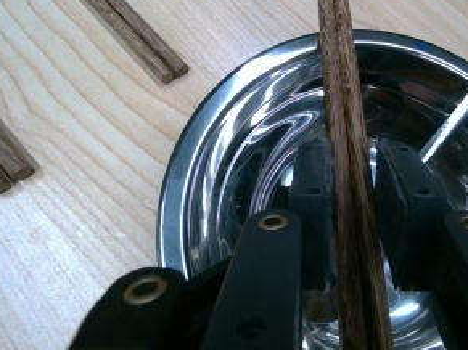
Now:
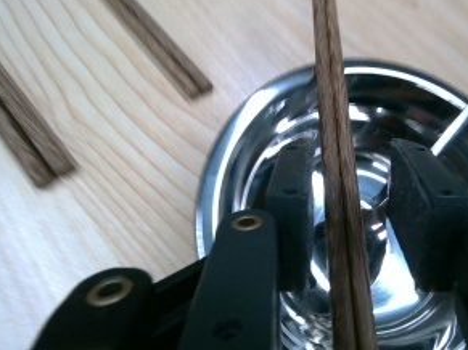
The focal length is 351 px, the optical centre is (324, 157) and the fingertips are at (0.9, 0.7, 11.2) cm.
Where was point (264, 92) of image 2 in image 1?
[247, 70]
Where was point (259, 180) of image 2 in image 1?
[241, 169]
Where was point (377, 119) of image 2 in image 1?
[375, 98]
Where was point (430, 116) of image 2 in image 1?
[436, 93]
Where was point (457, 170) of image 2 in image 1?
[467, 154]
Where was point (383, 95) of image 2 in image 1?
[383, 71]
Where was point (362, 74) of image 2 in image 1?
[358, 47]
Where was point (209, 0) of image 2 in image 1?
out of view
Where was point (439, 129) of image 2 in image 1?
[448, 108]
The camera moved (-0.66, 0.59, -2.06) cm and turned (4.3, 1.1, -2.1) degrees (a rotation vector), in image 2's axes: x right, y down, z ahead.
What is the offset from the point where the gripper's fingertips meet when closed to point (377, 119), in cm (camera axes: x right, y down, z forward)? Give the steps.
Match in image 1: (375, 98)
Lens distortion: small, but there's too little parallax to triangulate reliably
Depth by eye ≈ 16.6 cm
Right of the camera = (x − centre x) × depth ÷ focal length = (377 − 324) × 16.6 ÷ 351 = 2.5 cm
Down from the camera = (y − centre y) × depth ÷ focal length = (119 − 157) × 16.6 ÷ 351 = -1.8 cm
Offset = (right, down, depth) − fingertips = (2.5, -1.8, 16.6) − (0.9, 0.7, 11.2) = (1.6, -2.5, 5.4) cm
If I closed now, would that point be between the fingertips? no
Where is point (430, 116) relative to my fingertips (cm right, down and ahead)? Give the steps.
Match in image 1: (436, 93)
Lens distortion: small
Without the rotation = (436, 93) rotated by (-4.3, -1.1, 2.1) degrees = (429, 124)
Disparity in y = 124 − 116 = 8 px, too small to triangulate
Depth by eye ≈ 16.4 cm
Right of the camera = (x − centre x) × depth ÷ focal length = (430 − 324) × 16.4 ÷ 351 = 5.0 cm
Down from the camera = (y − centre y) × depth ÷ focal length = (116 − 157) × 16.4 ÷ 351 = -1.9 cm
Offset = (right, down, depth) − fingertips = (5.0, -1.9, 16.4) − (0.9, 0.7, 11.2) = (4.1, -2.6, 5.2) cm
If I closed now, would that point be between the fingertips? no
